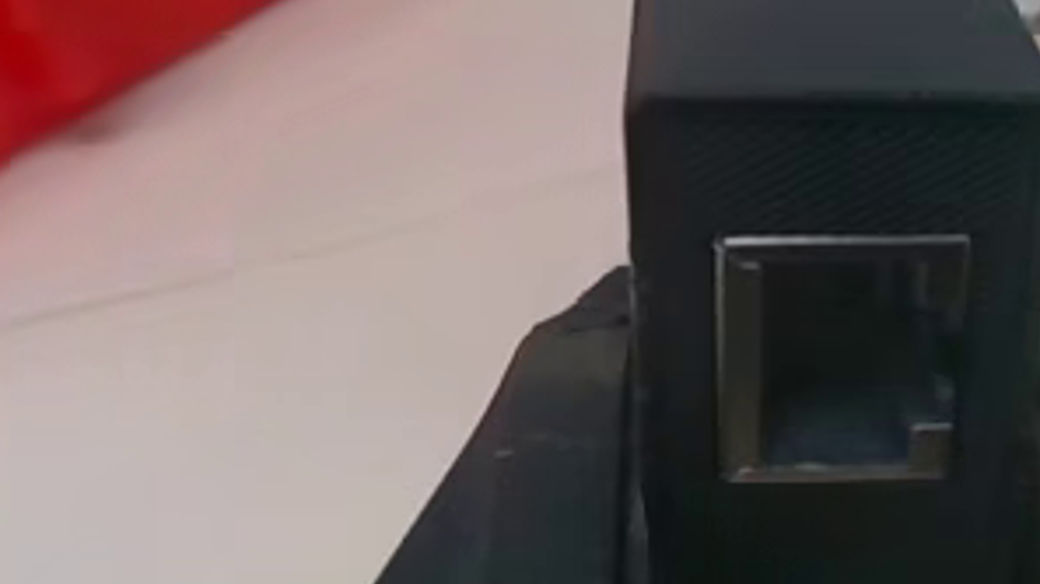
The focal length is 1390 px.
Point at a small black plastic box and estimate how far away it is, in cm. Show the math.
Location: (831, 379)
Opposite edges: (635, 363), (1034, 363)
Size in the image = 1034 - 635 = 399 px
Actual size ≈ 1.9 cm
Distance = focal length * actual size / size in the image = 1390 * 1.9 / 399 = 6.6 cm
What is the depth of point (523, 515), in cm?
6.7
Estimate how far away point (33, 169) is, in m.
0.257
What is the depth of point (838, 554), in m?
0.070
